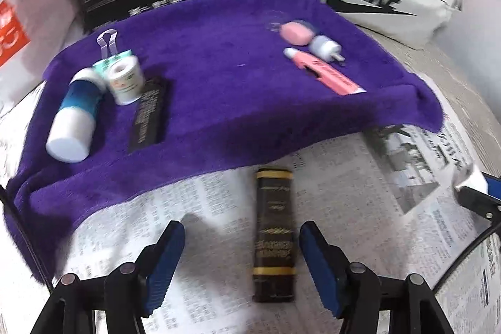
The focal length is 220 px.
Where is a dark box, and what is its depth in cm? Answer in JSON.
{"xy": [274, 235], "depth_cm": 11.5}
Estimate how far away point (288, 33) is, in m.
0.191
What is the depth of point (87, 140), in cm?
12.9
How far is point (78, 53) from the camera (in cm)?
17.5
